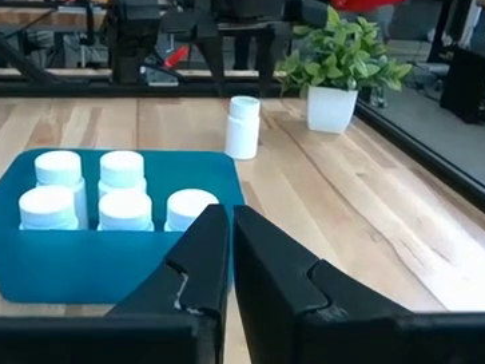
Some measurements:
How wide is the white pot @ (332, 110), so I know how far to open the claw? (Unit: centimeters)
6.4 centimeters
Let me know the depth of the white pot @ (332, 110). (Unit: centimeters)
60.7 centimeters
